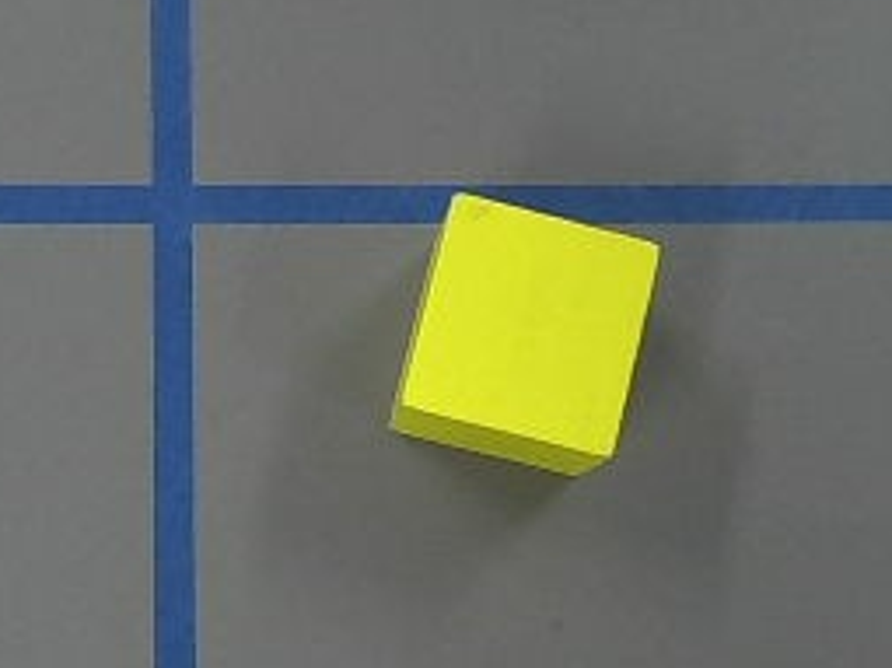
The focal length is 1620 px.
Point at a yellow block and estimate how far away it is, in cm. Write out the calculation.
Location: (529, 309)
Edges: (422, 310), (636, 363)
Apparent size = √((636 − 422)² + (363 − 310)²) = 220 px
Actual size ≈ 4.9 cm
Depth = focal length × actual size ÷ apparent size = 1620 × 4.9 ÷ 220 = 36.1 cm
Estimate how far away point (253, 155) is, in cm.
41.2
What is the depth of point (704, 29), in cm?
42.3
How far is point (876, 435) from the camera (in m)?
0.42
